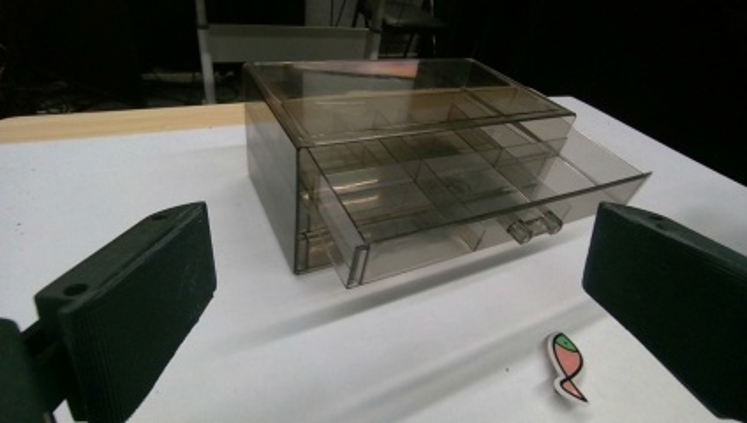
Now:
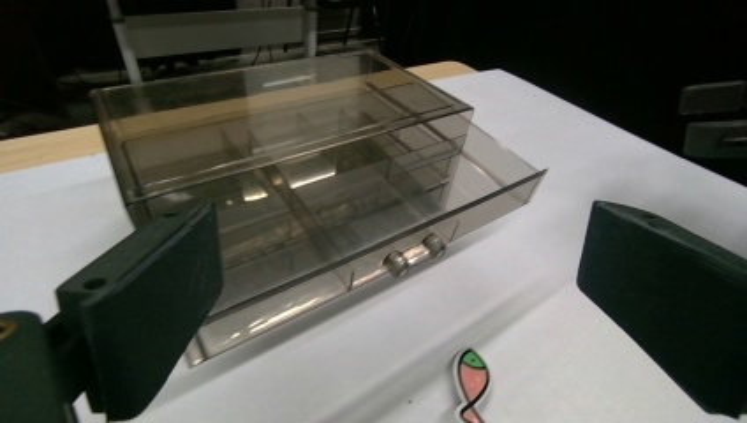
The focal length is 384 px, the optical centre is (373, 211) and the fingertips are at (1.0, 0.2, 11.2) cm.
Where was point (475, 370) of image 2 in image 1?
[568, 351]
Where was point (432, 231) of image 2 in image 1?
[549, 209]
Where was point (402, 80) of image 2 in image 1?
[501, 85]
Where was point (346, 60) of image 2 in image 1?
[446, 65]
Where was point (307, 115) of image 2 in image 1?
[417, 105]
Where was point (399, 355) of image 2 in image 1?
[494, 328]
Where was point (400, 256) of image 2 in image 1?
[522, 226]
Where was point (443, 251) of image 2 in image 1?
[558, 229]
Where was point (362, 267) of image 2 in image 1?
[489, 229]
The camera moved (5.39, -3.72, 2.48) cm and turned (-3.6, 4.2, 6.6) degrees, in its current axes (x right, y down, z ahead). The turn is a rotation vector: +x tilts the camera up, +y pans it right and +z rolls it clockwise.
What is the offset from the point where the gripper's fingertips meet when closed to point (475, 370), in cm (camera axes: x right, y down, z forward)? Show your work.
Same point in image 1: (568, 351)
Lens distortion: small
With the camera's turn undone = (568, 351) rotated by (3.6, -4.2, -6.6) degrees = (543, 300)
Shift in y = 300 - 370 = -70 px
Pixels from centre = 300 - 211 = 89 px
Depth = (focal length × move down - pixels from centre × move ahead) / shift = (384 × (-3.72) - 89 × 2.48) / (-70) = (-1428.48 - 220.72) / (-70) = -1649.2 / (-70) = 23.6 cm
Right of the camera = (x - centre x) × depth / focal length = (475 - 373) × 23.6 / 384 = 6.3 cm
Down from the camera = (y - centre y) × depth / focal length = (370 - 211) × 23.6 / 384 = 9.8 cm
From the fingertips = (right, down, depth) - fingertips = (6.3, 9.8, 23.6) - (1.0, 0.2, 11.2) = (5.3, 9.6, 12.4) cm
Between the fingers? no
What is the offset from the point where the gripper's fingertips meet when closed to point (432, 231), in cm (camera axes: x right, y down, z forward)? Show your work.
Same point in image 1: (549, 209)
Lens distortion: small
With the camera's turn undone = (549, 209) rotated by (3.6, -4.2, -6.6) degrees = (514, 167)
Shift in x = 514 - 432 = 82 px
Pixels from centre = 514 - 373 = 141 px
Depth = (focal length × move right - pixels from centre × move ahead) / shift = (384 × 5.39 - 141 × 2.48) / 82 = (2069.76 - 349.68) / 82 = 1720.08 / 82 = 21.0 cm
Right of the camera = (x - centre x) × depth / focal length = (432 - 373) × 21.0 / 384 = 3.2 cm
Down from the camera = (y - centre y) × depth / focal length = (231 - 211) × 21.0 / 384 = 1.1 cm
From the fingertips = (right, down, depth) - fingertips = (3.2, 1.1, 21.0) - (1.0, 0.2, 11.2) = (2.2, 0.9, 9.8) cm
Between the fingers? no
